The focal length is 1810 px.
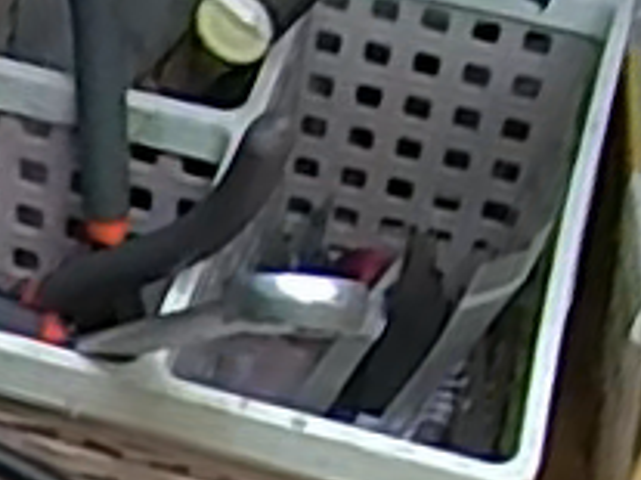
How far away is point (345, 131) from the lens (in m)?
0.451

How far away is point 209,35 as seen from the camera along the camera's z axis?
36.7cm

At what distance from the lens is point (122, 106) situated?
0.390 metres

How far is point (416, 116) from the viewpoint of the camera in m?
0.444

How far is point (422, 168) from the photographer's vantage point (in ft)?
1.486

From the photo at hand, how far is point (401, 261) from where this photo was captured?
0.451 meters

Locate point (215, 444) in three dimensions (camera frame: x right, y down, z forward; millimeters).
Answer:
(-20, 38, 340)

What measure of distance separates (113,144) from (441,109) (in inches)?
3.53

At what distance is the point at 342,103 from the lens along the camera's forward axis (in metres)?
0.447

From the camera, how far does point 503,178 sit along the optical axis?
0.448 metres

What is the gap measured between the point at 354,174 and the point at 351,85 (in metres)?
0.027

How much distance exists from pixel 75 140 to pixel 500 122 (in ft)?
0.350

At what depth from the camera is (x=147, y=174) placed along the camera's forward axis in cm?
39.5

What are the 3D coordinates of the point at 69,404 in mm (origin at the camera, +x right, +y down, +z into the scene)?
(-48, 31, 344)

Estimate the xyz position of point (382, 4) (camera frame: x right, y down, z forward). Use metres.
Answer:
(0.015, -0.056, 0.428)
